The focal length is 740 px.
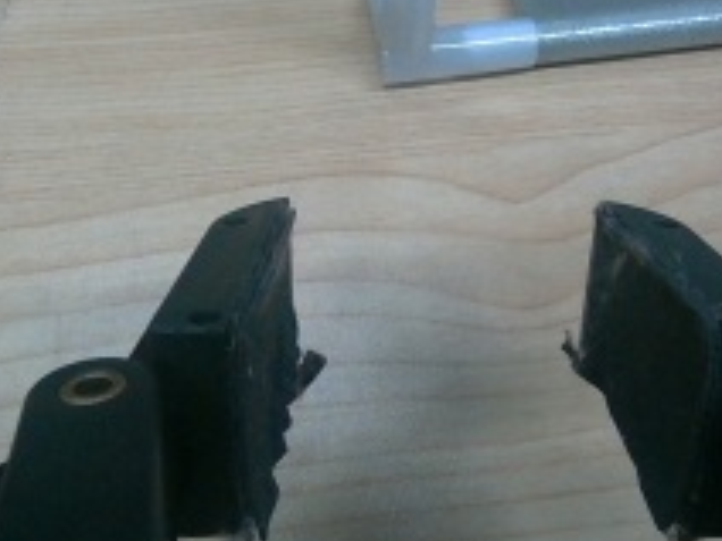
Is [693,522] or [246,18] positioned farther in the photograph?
[246,18]

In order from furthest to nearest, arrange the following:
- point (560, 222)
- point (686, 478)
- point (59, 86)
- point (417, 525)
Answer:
1. point (59, 86)
2. point (560, 222)
3. point (417, 525)
4. point (686, 478)

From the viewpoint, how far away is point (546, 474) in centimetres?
12.8

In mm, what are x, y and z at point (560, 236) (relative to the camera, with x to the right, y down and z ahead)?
(41, -7, 150)

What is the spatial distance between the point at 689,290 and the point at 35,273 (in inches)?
4.90

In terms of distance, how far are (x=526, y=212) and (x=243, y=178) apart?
61 millimetres

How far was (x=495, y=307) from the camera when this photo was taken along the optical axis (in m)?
0.143

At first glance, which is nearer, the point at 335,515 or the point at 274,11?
the point at 335,515

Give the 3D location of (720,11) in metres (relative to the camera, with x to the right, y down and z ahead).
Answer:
(0.086, -0.062, 0.171)

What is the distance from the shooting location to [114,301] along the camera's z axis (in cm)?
14.7

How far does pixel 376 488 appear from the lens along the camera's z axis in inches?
5.05

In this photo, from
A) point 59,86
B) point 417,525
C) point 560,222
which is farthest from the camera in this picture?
point 59,86

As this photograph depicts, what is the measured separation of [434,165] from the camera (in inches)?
6.31

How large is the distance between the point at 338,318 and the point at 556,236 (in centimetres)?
4.8

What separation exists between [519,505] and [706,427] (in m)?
0.058

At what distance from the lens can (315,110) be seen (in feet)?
0.554

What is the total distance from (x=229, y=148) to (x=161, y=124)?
1.8 cm

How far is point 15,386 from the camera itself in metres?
0.140

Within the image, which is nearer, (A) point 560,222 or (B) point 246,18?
(A) point 560,222

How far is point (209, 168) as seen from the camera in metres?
0.162

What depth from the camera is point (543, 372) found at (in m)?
0.137

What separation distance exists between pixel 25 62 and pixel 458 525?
14.6cm

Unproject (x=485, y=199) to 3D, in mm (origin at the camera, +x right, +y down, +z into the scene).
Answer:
(26, -15, 156)
